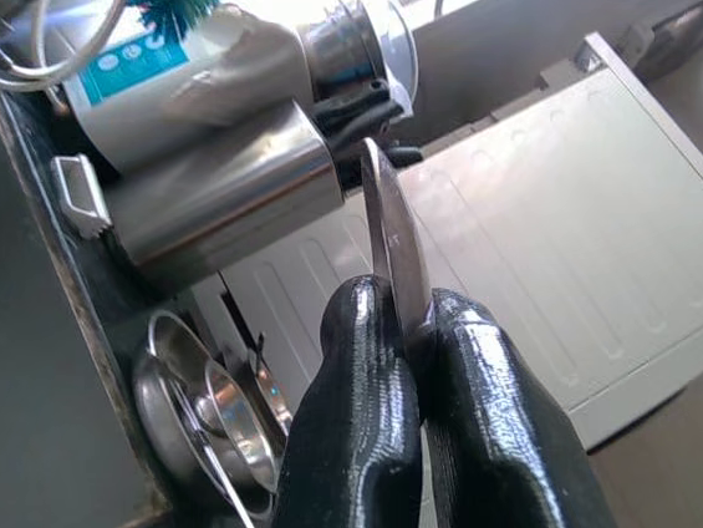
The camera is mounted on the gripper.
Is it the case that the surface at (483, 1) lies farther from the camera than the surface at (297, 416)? Yes.
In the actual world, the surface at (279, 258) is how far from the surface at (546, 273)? 0.439 metres or so.
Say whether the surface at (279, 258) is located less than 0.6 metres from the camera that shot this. No.
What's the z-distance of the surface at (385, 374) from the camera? Maybe 0.066 metres.
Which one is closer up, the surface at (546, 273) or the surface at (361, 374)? The surface at (361, 374) is in front.
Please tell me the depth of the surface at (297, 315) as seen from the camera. The camera is 0.787 metres from the surface at (297, 315).
